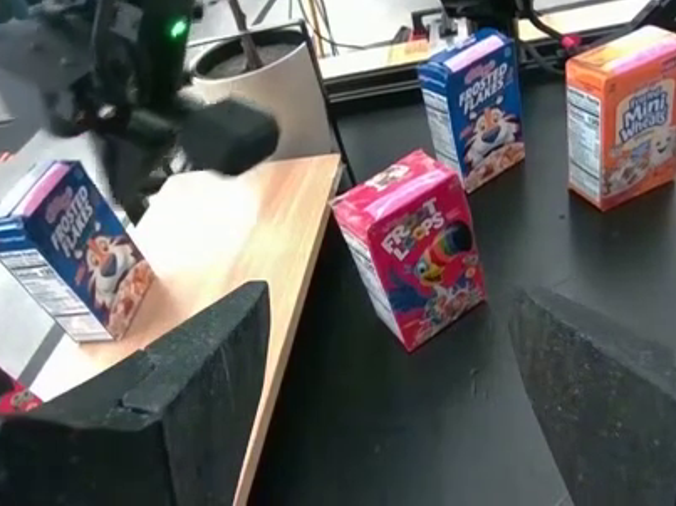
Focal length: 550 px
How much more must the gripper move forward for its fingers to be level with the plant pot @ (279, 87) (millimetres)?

roughly 422 millimetres

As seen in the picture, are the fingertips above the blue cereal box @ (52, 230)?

no

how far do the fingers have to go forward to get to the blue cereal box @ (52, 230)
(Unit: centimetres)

roughly 23.7 centimetres

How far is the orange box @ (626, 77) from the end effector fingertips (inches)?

roughly 13.2 inches

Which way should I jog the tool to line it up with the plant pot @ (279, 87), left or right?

left

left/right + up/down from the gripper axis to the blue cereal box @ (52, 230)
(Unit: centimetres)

left by 20.4 centimetres and down by 8.1 centimetres

